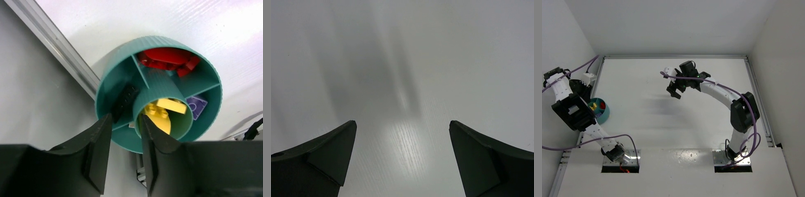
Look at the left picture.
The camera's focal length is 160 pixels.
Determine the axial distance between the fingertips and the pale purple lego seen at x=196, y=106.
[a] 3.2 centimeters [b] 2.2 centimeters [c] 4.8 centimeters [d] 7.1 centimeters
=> c
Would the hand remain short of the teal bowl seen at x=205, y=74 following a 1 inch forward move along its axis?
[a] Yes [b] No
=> a
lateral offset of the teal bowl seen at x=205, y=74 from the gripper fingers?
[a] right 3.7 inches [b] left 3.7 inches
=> a
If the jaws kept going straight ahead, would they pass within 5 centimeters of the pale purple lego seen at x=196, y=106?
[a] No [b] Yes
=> a
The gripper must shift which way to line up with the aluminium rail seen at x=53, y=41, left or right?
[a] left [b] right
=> a
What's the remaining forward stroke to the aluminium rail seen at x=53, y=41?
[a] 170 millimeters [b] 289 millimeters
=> a
